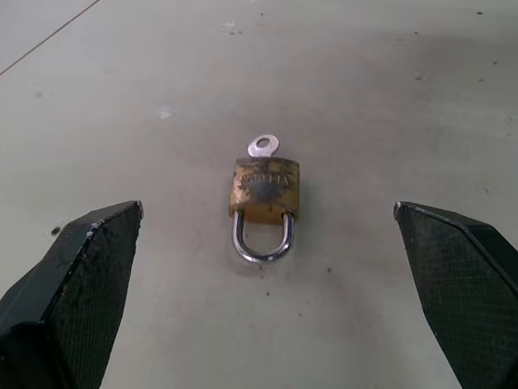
Input: Tell me the width of the small scuffed brass padlock in the real world. (Unit: cm) Roughly is fine. Digits only.
Output: 2
Input: Need depth of the small scuffed brass padlock from the camera. (Unit: cm) Roughly is fine. Digits only.
Output: 12
